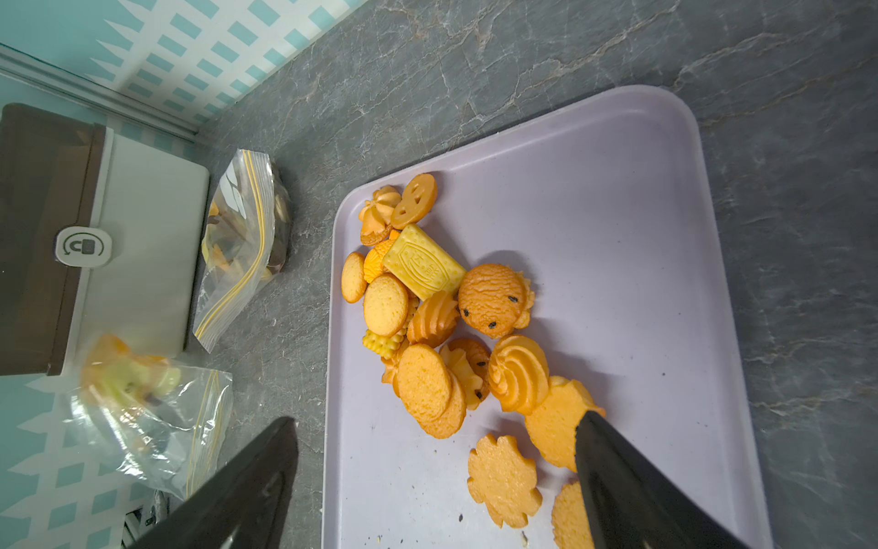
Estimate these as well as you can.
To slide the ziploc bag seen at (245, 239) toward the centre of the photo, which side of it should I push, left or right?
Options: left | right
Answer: left
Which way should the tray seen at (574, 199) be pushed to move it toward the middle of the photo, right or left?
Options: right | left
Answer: left
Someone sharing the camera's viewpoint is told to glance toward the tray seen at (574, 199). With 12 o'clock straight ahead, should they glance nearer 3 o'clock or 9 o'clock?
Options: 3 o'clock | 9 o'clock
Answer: 3 o'clock
